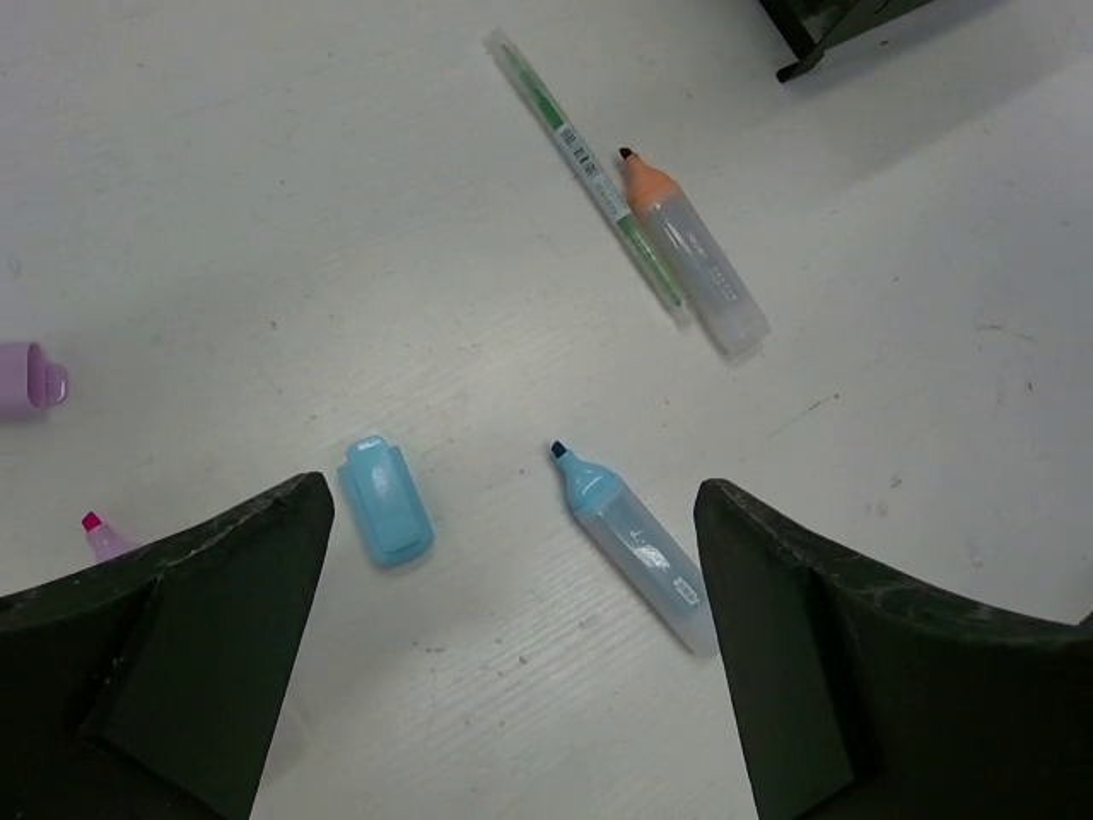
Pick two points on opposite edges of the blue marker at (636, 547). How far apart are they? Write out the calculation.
True span ~ 2.3 cm
Edge pixels: (617, 564), (661, 526)
Span in pixels = sqrt((661 - 617)**2 + (564 - 526)**2) = 58 px
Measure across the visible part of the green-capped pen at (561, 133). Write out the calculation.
True span ~ 15.1 cm
Edge pixels: (492, 33), (684, 310)
Span in pixels = sqrt((684 - 492)**2 + (310 - 33)**2) = 337 px
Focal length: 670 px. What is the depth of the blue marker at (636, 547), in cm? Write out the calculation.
Distance from the camera = focal length * true span / span in pixels = 670 * 2.3 / 58 = 26.6 cm
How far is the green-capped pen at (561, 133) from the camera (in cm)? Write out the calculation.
Distance from the camera = focal length * true span / span in pixels = 670 * 15.1 / 337 = 30.0 cm
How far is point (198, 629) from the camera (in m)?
0.09
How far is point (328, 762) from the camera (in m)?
0.23
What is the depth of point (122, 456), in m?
0.23
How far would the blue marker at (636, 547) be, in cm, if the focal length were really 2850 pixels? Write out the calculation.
Distance from the camera = focal length * true span / span in pixels = 2850 * 2.3 / 58 = 113.0 cm
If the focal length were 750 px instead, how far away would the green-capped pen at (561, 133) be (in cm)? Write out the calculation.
Distance from the camera = focal length * true span / span in pixels = 750 * 15.1 / 337 = 33.6 cm
